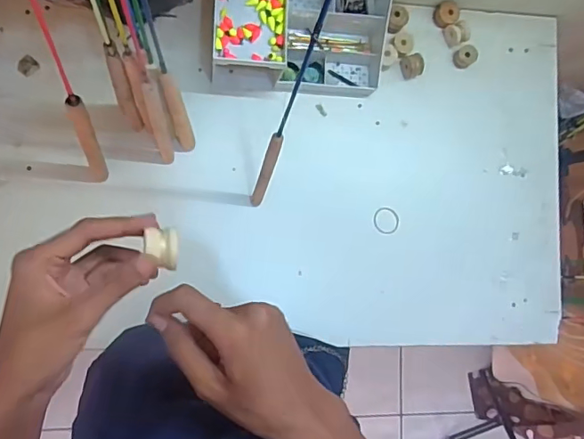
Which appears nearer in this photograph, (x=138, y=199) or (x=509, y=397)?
(x=138, y=199)

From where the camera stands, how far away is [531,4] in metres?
0.88

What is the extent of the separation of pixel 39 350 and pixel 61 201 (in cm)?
37.0

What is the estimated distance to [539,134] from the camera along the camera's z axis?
2.450 ft

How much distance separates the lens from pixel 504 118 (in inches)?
29.35

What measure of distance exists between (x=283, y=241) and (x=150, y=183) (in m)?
0.20

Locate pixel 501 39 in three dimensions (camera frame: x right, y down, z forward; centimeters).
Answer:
(31.2, -26.8, 75.0)

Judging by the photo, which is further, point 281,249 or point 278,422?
point 281,249

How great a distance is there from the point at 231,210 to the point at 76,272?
1.089 ft

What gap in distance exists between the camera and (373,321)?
705 millimetres

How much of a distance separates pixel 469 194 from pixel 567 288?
64.5 centimetres

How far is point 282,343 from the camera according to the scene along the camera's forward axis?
1.194ft

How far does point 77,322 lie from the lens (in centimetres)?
32.5

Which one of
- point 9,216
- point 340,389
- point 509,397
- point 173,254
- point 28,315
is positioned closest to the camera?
point 28,315

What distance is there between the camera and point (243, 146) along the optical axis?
0.67 meters

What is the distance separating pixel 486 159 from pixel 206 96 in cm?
41.4

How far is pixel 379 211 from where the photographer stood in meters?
0.72

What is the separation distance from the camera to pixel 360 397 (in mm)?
1471

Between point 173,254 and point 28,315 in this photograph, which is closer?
point 28,315

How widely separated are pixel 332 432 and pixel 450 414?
1.21 m

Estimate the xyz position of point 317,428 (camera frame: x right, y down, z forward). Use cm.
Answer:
(1.8, 14.7, 35.4)

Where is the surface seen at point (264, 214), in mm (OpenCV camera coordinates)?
(-38, -7, 692)

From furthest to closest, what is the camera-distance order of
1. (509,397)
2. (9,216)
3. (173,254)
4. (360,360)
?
(360,360) → (509,397) → (9,216) → (173,254)
